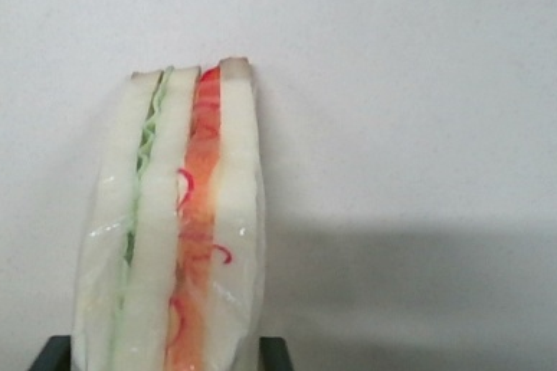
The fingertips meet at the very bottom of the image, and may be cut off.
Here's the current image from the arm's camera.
Operator: To get the tool pointing straight at the tray at pixel 467,46, which way do I go and by how much?
A. left: 108 mm, then up: 95 mm B. right: 108 mm, then down: 95 mm C. left: 108 mm, then down: 95 mm D. right: 108 mm, then up: 95 mm
Robot: D. right: 108 mm, then up: 95 mm
Operator: To get the tool pointing straight at the sandwich at pixel 177,260, which way do I go and by how much?
A. right: 3 mm, then down: 34 mm B. right: 3 mm, then up: 34 mm
Robot: B. right: 3 mm, then up: 34 mm
Operator: Would moving the gripper 130 mm in its pointing direction leave it still before the tray at pixel 467,46?
A. No B. Yes
Robot: A. No
